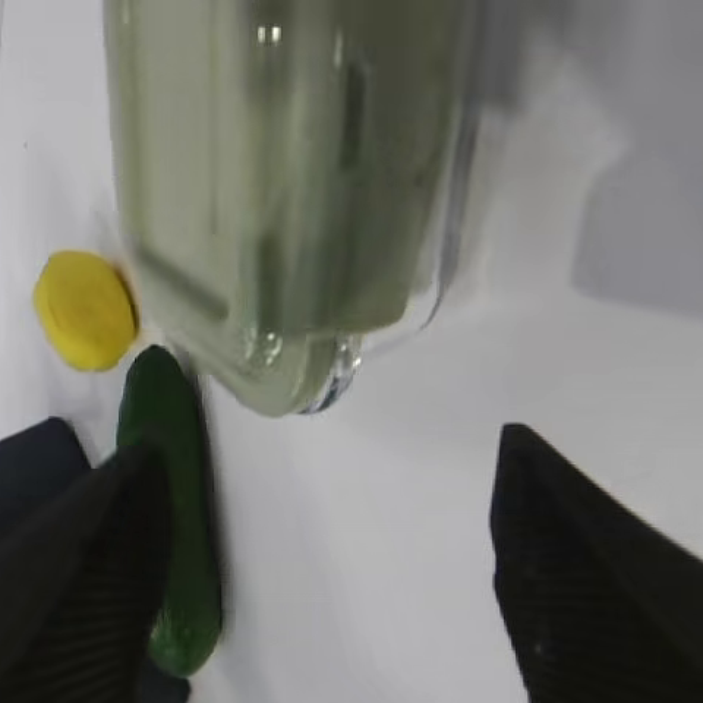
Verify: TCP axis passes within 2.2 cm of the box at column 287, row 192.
no
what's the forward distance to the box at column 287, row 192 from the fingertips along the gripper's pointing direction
1.4 in
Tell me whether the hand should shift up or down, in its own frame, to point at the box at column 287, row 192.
up
